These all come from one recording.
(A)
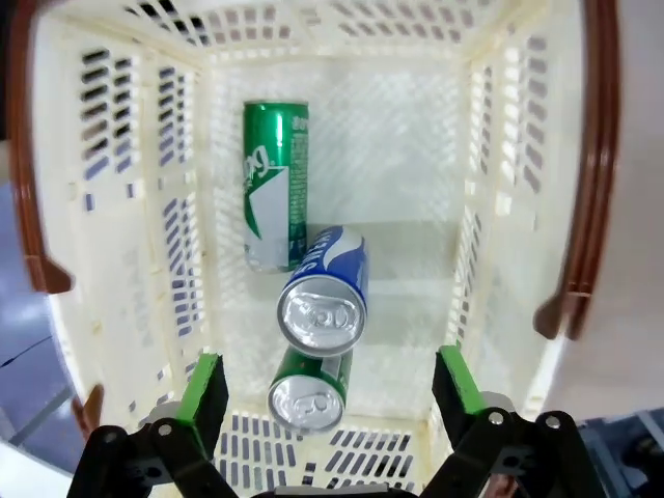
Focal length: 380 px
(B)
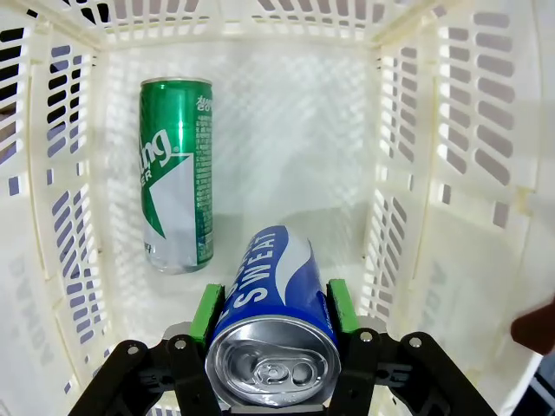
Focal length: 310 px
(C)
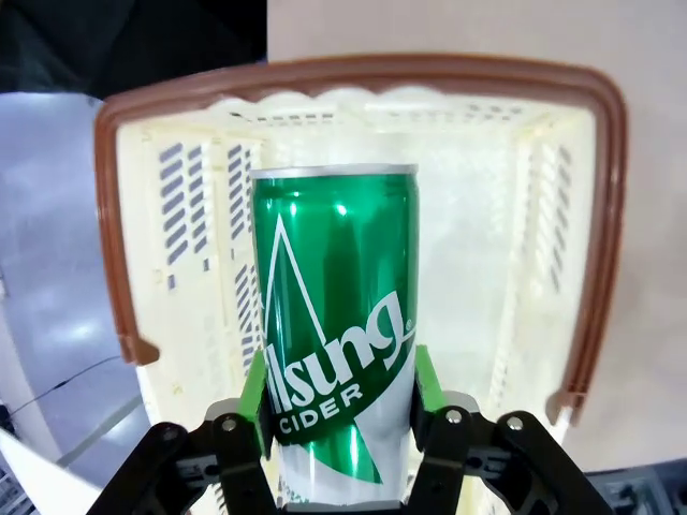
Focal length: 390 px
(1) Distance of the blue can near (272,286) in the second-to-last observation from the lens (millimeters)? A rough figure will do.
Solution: 123 millimetres
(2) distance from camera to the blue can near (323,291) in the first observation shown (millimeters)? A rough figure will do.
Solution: 208 millimetres
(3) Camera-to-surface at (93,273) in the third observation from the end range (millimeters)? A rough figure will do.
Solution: 190 millimetres
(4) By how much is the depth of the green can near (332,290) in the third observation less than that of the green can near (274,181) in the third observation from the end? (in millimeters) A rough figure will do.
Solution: 174 millimetres
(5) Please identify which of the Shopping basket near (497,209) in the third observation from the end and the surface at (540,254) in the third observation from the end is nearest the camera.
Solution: the surface at (540,254) in the third observation from the end
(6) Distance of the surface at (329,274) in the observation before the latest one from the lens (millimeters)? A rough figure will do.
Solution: 275 millimetres
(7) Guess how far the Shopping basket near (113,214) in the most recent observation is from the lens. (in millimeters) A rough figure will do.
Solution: 187 millimetres
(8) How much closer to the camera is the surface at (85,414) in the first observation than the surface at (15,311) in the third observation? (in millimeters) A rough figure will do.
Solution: 1835 millimetres
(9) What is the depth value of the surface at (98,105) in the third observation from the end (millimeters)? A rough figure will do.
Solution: 177 millimetres
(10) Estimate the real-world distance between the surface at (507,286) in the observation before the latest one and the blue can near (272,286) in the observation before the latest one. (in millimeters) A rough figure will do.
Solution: 96 millimetres
